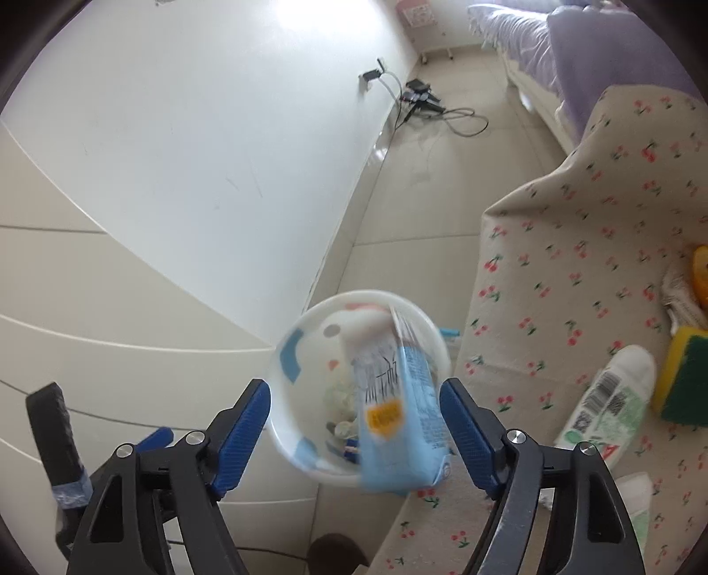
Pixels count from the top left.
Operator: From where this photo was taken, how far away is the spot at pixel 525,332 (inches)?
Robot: Approximately 6.7 inches.
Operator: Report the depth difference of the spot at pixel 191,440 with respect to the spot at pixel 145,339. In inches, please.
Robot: Approximately -6.9 inches.
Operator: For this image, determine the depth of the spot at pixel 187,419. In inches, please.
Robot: Approximately 10.9 inches.
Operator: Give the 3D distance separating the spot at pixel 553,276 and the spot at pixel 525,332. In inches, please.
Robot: Approximately 2.2 inches.
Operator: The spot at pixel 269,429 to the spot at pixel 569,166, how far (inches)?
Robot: Approximately 14.1 inches.
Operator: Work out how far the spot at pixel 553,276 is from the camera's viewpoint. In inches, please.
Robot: Approximately 6.9 inches.
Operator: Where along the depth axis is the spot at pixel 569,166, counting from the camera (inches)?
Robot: Approximately 5.6 inches.
